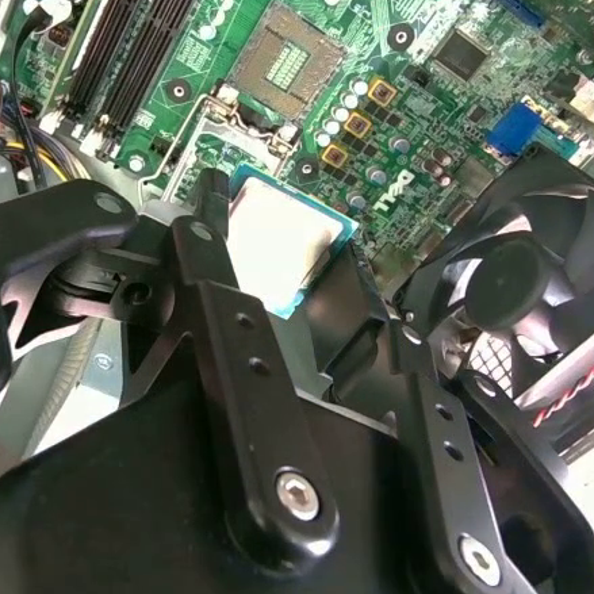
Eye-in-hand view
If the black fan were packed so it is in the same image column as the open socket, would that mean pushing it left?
Yes
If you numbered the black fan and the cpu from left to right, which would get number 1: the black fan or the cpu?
The cpu
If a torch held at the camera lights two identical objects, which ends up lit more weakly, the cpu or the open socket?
The open socket
